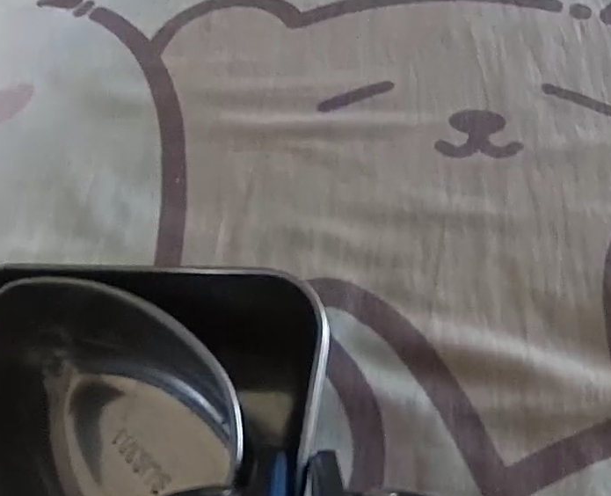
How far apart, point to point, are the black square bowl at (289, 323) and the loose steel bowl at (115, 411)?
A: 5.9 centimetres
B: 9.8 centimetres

A

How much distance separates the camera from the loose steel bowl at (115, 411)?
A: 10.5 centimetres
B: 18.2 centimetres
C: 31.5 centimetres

B

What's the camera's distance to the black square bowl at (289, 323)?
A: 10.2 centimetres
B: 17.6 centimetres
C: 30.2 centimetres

B

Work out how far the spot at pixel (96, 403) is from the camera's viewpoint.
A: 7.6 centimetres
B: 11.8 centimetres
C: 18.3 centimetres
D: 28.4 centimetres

C

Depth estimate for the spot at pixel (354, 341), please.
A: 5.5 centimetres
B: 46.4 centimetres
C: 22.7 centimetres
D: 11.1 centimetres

C

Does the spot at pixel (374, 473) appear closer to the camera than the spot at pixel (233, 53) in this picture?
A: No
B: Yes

B

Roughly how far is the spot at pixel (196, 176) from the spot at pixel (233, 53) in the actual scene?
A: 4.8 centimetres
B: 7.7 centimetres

B

